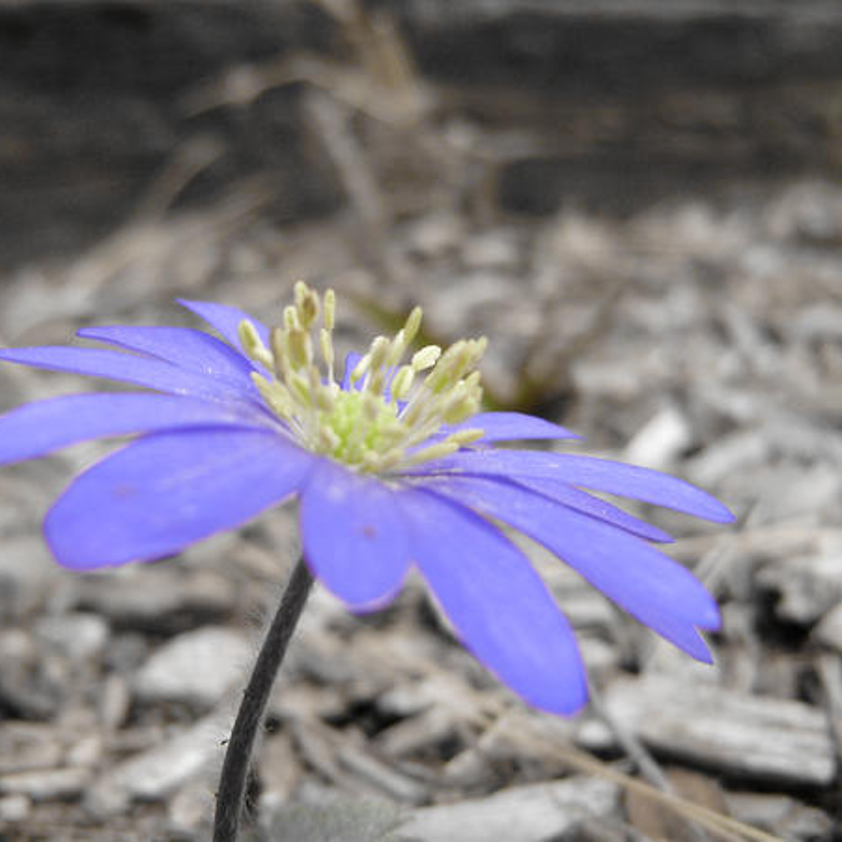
how far away is the flower head at pixel (351, 480) from the camera in this shot
Answer: 3 inches
The purple petal at pixel (77, 426) is how far from the camera?
Answer: 3 inches
From the camera's point of view, is the flower center at pixel (366, 389) more than 4 inches away? Return a boolean.
Answer: false
The spot at pixel (36, 691) is how far from the camera?
Answer: 4 inches
What's the camera depth reading for the spot at pixel (157, 462)?
Answer: 3 inches
Estimate how far from the lens the spot at pixel (661, 721) is.
Answer: 4 inches
Distance of the spot at pixel (615, 719) from camera < 7 inches? Return a boolean.
Answer: true
